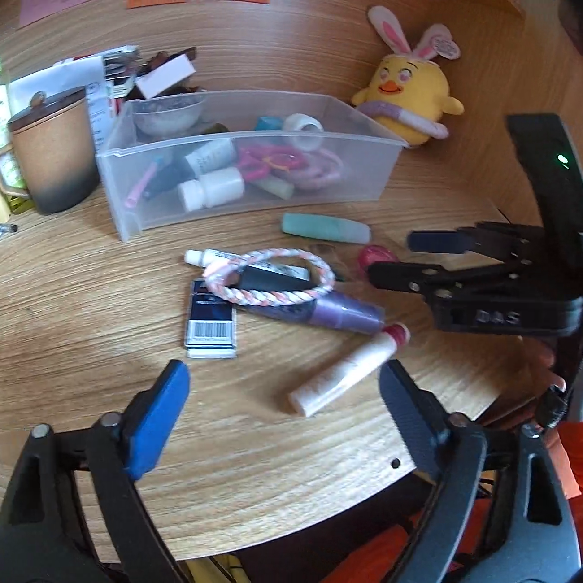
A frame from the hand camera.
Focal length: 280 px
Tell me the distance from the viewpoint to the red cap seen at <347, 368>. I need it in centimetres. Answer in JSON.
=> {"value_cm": 13.6}
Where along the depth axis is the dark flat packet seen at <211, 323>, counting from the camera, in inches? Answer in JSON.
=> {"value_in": 5.9}
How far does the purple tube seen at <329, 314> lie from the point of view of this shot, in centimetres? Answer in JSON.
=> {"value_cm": 15.2}
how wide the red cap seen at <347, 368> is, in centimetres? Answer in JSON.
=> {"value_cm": 1.6}
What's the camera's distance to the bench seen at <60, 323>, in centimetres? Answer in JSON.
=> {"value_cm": 14.0}
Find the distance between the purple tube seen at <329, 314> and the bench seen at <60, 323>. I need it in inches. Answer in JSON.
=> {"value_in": 7.0}
